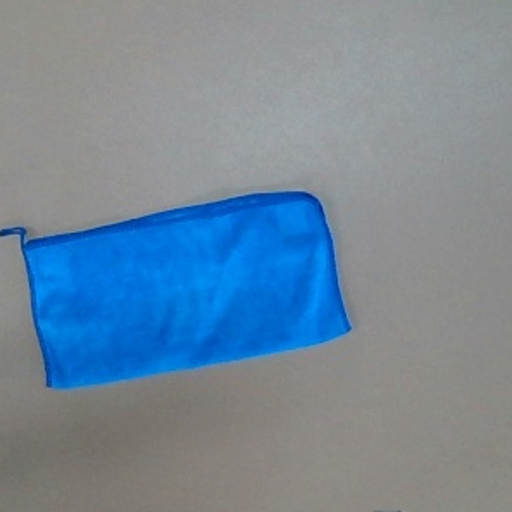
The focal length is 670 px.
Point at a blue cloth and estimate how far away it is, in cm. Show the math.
Pixel: (187, 288)
Edge pixels: (33, 310), (334, 258)
Apparent span = √((334 − 33)² + (310 − 258)²) = 305 px
Real span ≈ 29.1 cm
Depth = focal length × real span / apparent span = 670 × 29.1 / 305 = 63.9 cm
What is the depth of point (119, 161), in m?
0.629
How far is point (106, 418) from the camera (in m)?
0.655
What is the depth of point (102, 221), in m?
0.635
